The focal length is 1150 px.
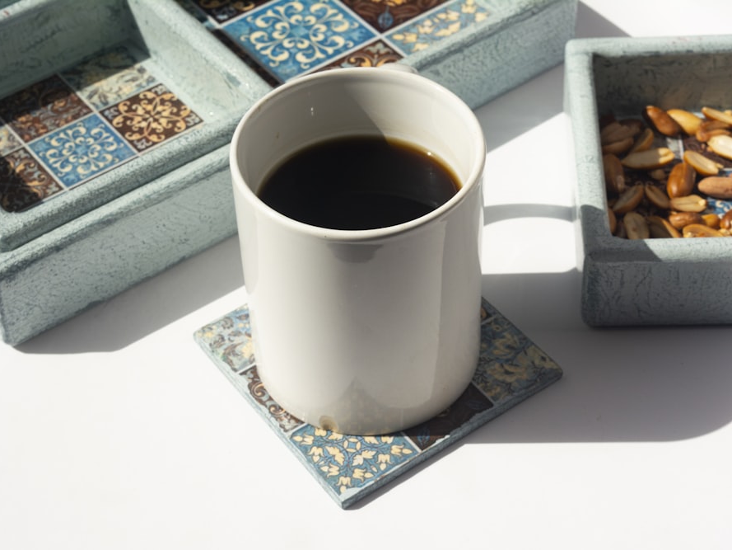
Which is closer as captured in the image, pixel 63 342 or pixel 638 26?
pixel 63 342

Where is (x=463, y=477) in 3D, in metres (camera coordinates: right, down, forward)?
(0.05, 0.10, 0.54)

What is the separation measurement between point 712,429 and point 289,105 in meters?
0.26

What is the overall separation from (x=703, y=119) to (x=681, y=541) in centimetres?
28

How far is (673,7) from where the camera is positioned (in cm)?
79

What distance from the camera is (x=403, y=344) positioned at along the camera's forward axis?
0.49 meters

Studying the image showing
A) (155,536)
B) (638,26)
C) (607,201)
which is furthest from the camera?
(638,26)

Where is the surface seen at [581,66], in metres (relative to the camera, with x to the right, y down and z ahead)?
(0.12, -0.12, 0.64)

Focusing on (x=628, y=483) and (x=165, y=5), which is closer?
(x=628, y=483)

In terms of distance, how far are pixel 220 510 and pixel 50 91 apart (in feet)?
1.05

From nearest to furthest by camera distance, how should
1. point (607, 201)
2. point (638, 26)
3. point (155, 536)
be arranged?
point (155, 536) → point (607, 201) → point (638, 26)

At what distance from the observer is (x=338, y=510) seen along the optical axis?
0.53 metres

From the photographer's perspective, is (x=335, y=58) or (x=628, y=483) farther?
(x=335, y=58)

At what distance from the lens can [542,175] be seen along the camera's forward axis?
0.69 metres

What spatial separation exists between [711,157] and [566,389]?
187 millimetres

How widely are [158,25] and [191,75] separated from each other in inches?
1.5

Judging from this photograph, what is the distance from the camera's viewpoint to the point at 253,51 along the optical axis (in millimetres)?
738

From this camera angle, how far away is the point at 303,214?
0.50 m

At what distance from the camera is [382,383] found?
1.65 ft

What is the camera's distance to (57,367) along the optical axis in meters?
0.60

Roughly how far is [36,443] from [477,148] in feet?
0.89

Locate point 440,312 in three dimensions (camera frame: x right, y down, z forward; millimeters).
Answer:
(31, 16, 484)

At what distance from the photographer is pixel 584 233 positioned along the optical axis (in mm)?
557
